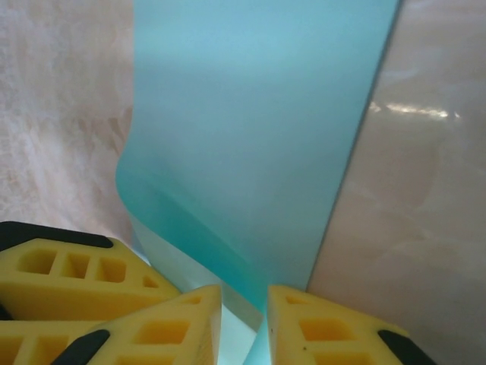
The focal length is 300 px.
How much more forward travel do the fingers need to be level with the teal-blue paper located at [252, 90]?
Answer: 2.1 cm.
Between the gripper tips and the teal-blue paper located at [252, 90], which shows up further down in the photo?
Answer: The gripper tips.
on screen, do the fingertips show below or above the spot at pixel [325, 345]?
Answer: Above.
